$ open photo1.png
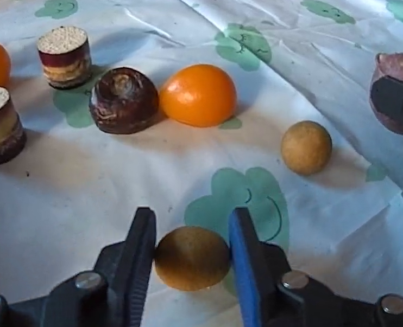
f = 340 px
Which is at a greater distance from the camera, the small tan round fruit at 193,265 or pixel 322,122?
Pixel 322,122
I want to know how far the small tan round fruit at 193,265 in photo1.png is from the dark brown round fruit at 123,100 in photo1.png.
9.2 centimetres
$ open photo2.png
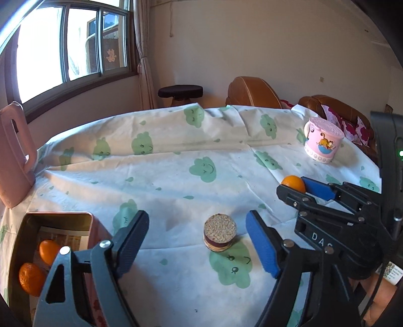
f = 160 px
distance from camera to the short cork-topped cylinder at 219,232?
14.0 centimetres
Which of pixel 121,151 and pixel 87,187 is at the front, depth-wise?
Pixel 87,187
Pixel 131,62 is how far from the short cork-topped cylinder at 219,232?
232.3 centimetres
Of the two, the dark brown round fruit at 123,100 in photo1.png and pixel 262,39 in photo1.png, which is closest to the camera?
The dark brown round fruit at 123,100 in photo1.png
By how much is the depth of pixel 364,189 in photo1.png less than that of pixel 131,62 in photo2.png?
142.6 centimetres
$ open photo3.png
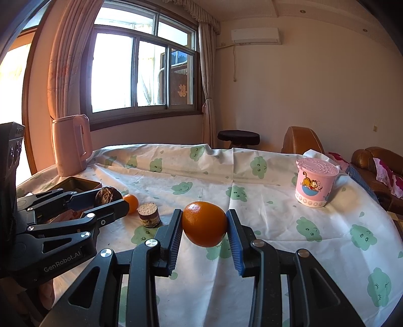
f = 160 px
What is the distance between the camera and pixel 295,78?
166.9 centimetres
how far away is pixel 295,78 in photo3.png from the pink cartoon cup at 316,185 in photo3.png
231.7 centimetres
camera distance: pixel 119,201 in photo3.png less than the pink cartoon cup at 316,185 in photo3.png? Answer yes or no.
Yes
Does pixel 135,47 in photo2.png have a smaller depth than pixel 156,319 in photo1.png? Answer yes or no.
No
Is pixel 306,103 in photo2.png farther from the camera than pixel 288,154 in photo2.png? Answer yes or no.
Yes
